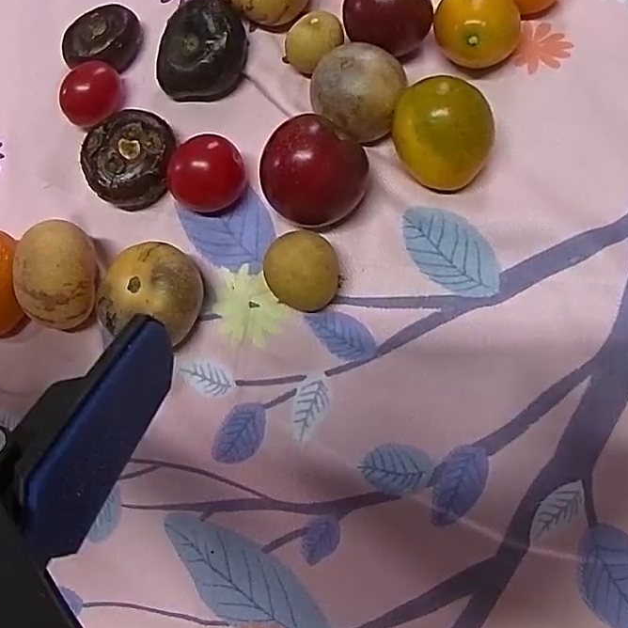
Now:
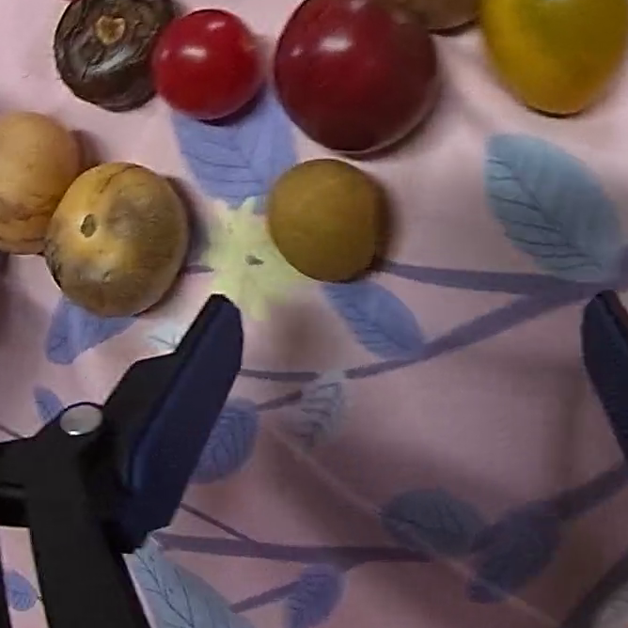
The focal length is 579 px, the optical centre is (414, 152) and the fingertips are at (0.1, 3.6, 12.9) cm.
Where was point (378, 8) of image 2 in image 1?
[328, 131]
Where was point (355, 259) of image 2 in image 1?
[324, 296]
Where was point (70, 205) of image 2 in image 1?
[117, 272]
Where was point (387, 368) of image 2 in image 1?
[352, 366]
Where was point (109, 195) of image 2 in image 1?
[150, 262]
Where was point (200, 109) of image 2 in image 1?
[203, 205]
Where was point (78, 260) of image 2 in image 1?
[129, 309]
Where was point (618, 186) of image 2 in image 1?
[493, 233]
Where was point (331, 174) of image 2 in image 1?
[306, 238]
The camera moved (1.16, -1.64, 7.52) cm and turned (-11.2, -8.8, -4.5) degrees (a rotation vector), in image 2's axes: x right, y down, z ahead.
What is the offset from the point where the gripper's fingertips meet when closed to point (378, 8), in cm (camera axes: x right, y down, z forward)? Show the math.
Same point in image 1: (328, 131)
Lens distortion: small
Corrected for the turn = (328, 131) rotated by (11.2, 8.8, 4.5) degrees = (423, 13)
Shift in x = 423 − 378 = 45 px
Pixels from centre = 423 − 414 = 9 px
Depth = (focal length × move right − pixels from centre × move ahead) ÷ shift = (579 × 1.16 − 9 × 7.52) ÷ 45 = (671.64 − 67.68) ÷ 45 = 603.96 ÷ 45 = 13.4 cm
Right of the camera = (x − centre x) × depth ÷ focal length = (378 − 414) × 13.4 ÷ 579 = -0.8 cm
Down from the camera = (y − centre y) × depth ÷ focal length = (8 − 152) × 13.4 ÷ 579 = -3.3 cm
From the fingertips = (right, down, depth) − fingertips = (-0.8, -3.3, 13.4) − (0.1, 3.6, 12.9) = (-0.9, -6.9, 0.5) cm
Is that point where the fingertips would close? no
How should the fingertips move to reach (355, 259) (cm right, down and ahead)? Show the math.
Same point in image 1: (324, 296)
Lens distortion: small
Corrected for the turn = (324, 296) rotated by (11.2, 8.8, 4.5) degrees = (409, 175)
Shift in y = 175 − 259 = -84 px
Pixels from centre = 175 − 152 = 23 px
Depth = (focal length × move down − pixels from centre × move ahead) ÷ shift = (579 × (-1.64) − 23 × 7.52) ÷ (-84) = (-949.56 − 172.96) ÷ (-84) = -1122.52 ÷ (-84) = 13.4 cm
Right of the camera = (x − centre x) × depth ÷ focal length = (355 − 414) × 13.4 ÷ 579 = -1.4 cm
Down from the camera = (y − centre y) × depth ÷ focal length = (259 − 152) × 13.4 ÷ 579 = 2.5 cm
From the fingertips = (right, down, depth) − fingertips = (-1.4, 2.5, 13.4) − (0.1, 3.6, 12.9) = (-1.5, -1.1, 0.5) cm
Is that point where the fingertips would close? maybe
